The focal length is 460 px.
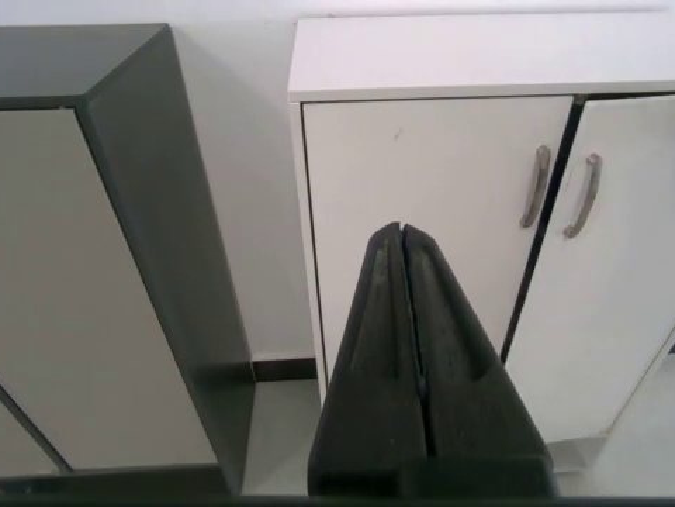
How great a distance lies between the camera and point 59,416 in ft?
2.177

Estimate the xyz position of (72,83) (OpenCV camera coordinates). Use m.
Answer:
(-0.224, -0.144, 0.408)

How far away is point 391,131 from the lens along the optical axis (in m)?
0.409

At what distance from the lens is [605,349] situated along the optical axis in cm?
61.3

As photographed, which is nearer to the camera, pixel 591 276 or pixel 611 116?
pixel 611 116

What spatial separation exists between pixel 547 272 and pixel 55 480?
0.856 m

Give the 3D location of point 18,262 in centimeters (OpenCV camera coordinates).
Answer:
(-32.2, 0.9, 48.7)

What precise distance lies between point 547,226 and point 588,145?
0.305 ft

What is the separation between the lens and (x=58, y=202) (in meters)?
0.440

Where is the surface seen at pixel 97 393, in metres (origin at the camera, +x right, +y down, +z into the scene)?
(-0.318, 0.186, 0.631)

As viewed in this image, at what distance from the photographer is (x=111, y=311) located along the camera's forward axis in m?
0.530

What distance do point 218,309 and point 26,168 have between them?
1.282ft

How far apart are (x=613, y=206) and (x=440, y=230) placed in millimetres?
181

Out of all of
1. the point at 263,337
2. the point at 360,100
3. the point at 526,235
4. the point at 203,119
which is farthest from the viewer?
the point at 263,337

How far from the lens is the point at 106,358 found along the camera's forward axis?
582 millimetres

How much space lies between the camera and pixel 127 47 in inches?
19.78

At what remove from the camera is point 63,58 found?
1.546 ft

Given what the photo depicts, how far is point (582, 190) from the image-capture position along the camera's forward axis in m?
0.454

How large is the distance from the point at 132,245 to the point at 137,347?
0.157 metres

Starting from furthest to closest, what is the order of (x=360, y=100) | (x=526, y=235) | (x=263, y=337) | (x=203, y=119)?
(x=263, y=337)
(x=203, y=119)
(x=526, y=235)
(x=360, y=100)

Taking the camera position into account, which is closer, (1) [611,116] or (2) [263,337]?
(1) [611,116]

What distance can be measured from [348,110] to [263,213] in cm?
40.9

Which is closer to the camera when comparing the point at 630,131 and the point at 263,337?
the point at 630,131
